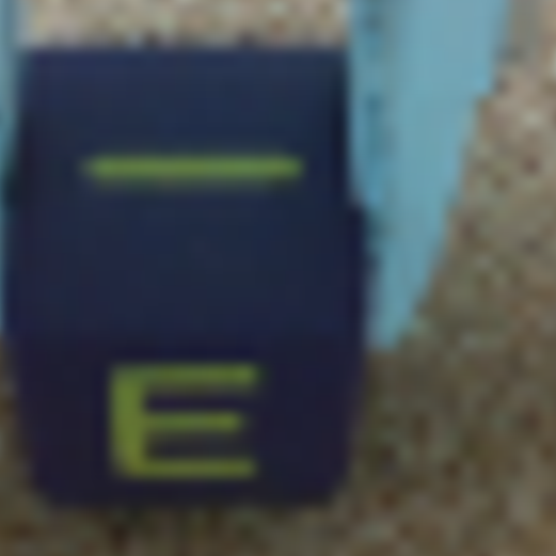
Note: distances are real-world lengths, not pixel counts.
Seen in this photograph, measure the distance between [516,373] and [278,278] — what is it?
1.48 inches

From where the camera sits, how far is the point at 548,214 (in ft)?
0.674

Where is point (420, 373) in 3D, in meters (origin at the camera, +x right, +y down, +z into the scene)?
(0.016, 0.011, 0.193)

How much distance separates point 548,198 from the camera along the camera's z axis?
20.6cm

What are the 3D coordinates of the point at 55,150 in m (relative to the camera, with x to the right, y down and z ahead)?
(-0.024, -0.014, 0.177)

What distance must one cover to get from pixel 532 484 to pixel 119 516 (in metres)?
0.046

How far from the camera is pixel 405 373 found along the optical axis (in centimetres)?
19.3

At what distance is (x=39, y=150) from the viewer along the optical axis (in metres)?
0.176

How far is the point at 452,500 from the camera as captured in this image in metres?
0.186

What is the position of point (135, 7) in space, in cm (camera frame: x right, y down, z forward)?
(-1.9, -3.5, 21.7)

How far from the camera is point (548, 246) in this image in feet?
0.666

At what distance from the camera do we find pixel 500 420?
7.51 inches

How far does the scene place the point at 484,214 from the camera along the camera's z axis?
0.672ft

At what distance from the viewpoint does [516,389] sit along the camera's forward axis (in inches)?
7.60
